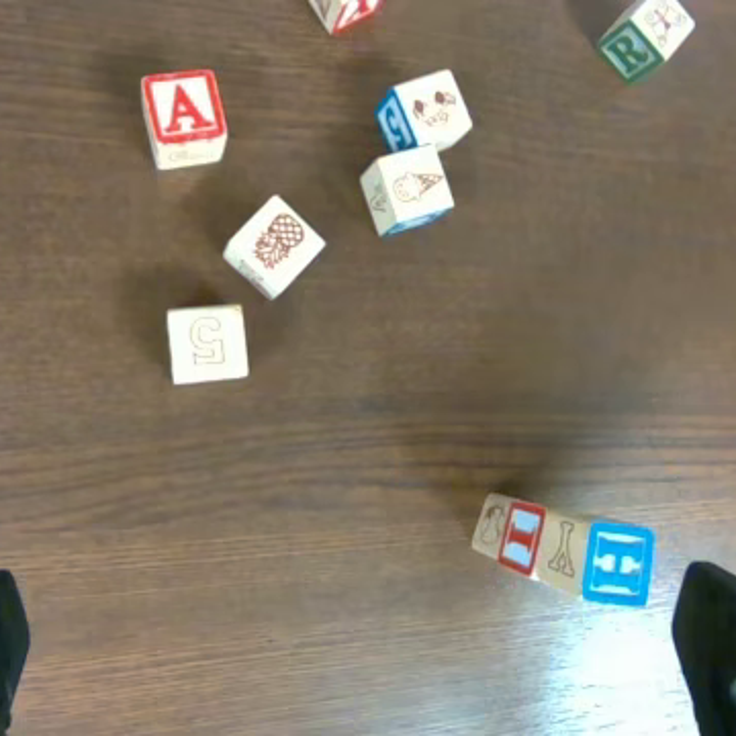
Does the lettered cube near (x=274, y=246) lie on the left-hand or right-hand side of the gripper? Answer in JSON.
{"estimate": "left"}

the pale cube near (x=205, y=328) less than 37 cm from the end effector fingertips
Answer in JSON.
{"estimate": true}

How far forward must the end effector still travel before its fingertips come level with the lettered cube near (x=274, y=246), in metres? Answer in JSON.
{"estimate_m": 0.21}

